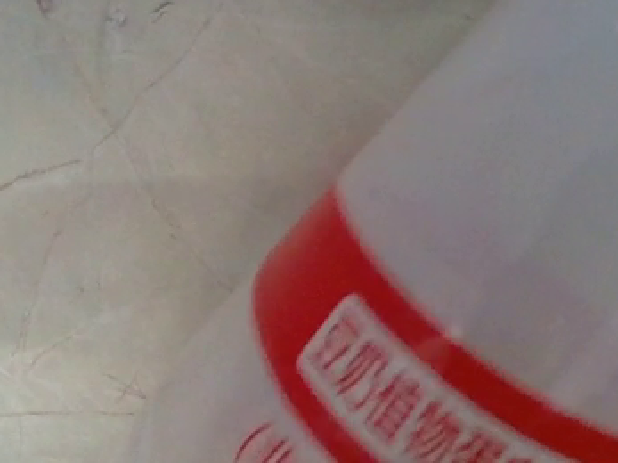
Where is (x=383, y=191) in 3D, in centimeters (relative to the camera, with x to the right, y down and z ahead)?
(0.8, -0.4, 7.5)

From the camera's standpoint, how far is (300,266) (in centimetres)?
7.1

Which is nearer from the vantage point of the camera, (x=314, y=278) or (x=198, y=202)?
(x=314, y=278)

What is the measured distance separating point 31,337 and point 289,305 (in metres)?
0.063

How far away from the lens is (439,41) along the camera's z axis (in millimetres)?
85

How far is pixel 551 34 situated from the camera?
0.077 metres

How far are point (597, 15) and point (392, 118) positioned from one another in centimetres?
2.6

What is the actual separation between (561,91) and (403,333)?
0.032 meters

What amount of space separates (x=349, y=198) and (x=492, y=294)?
18 mm

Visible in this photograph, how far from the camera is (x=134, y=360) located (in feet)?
0.363

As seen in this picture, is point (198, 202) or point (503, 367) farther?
point (198, 202)

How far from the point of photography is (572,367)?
0.214ft

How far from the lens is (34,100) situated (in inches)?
3.82

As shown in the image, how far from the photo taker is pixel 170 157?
9.7cm

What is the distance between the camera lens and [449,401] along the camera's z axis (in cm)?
6.1

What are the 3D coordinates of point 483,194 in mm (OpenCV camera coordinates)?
(18, -4, 72)

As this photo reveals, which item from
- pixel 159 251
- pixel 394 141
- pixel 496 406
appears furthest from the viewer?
pixel 159 251

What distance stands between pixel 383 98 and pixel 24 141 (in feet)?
0.169

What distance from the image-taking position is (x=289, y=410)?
63mm

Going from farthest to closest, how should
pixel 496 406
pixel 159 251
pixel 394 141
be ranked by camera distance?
1. pixel 159 251
2. pixel 394 141
3. pixel 496 406

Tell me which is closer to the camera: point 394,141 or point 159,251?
point 394,141

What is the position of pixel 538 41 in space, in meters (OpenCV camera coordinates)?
(0.025, -0.021, 0.077)

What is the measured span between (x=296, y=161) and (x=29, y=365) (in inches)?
2.32
